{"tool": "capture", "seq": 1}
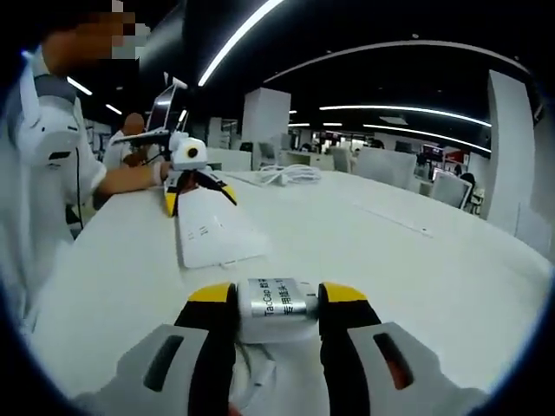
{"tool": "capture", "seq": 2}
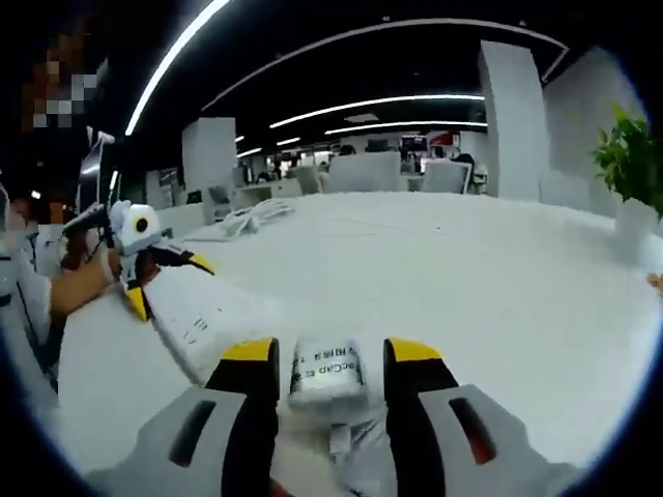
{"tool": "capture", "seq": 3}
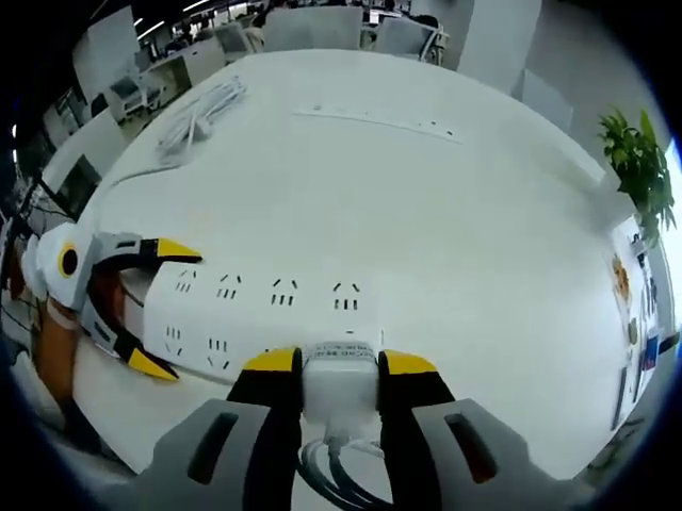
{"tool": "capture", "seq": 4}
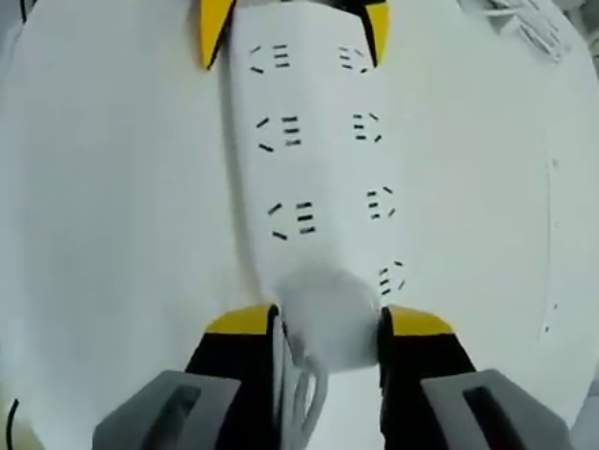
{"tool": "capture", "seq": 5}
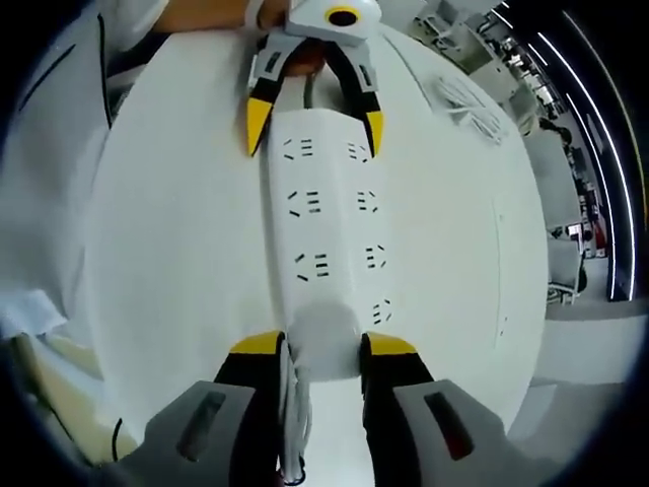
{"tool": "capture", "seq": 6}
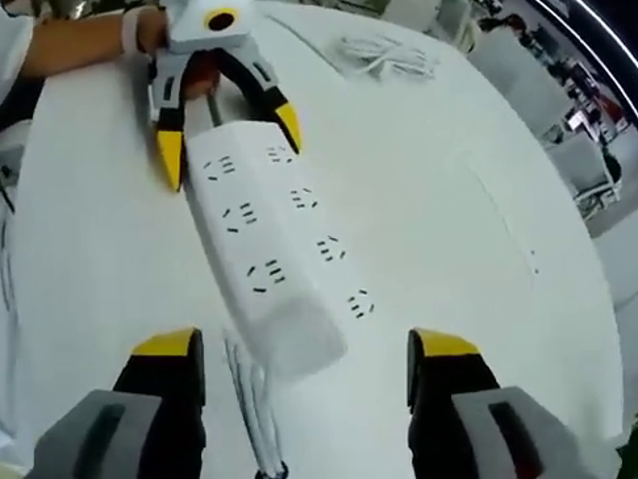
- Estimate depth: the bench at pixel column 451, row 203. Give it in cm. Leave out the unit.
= 33.4
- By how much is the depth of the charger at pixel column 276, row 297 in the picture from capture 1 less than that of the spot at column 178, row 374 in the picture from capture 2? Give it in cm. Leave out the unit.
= 2.6
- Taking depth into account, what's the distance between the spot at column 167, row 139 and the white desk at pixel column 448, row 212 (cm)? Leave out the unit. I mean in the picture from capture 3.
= 44.4
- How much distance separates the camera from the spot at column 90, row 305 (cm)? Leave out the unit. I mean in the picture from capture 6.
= 15.0
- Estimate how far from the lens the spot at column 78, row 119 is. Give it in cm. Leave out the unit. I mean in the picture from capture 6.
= 19.4
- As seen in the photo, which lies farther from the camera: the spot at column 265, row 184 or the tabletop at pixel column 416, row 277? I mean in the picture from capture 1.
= spot at column 265, row 184
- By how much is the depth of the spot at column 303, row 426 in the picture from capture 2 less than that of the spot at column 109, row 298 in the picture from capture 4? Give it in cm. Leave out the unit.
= 5.3
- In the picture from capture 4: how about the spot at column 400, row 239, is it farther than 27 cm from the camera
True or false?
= false
